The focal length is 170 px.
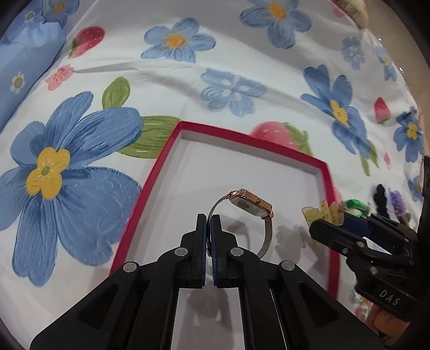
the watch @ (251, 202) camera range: 0.12 m.
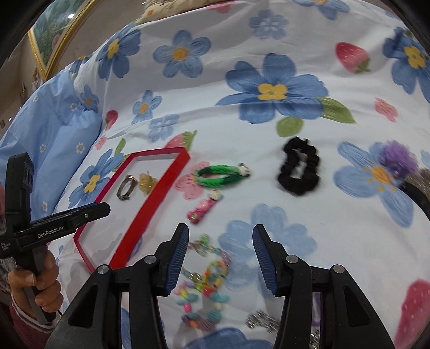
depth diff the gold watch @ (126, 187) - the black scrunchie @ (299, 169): 0.16 m.
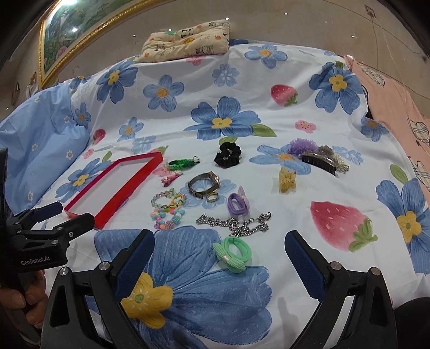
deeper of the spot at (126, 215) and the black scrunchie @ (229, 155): The black scrunchie @ (229, 155).
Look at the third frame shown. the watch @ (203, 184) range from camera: 0.33 m.
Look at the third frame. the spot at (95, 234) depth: 0.22 m.
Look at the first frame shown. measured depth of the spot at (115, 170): 0.16 m.
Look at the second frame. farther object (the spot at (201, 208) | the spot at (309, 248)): The spot at (201, 208).
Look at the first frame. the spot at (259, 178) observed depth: 0.19 m.
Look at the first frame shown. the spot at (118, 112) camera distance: 0.19 m.
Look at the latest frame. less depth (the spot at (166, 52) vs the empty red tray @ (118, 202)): The empty red tray @ (118, 202).
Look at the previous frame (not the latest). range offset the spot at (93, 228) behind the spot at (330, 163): 0.10 m.
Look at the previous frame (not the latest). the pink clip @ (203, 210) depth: 0.22 m.
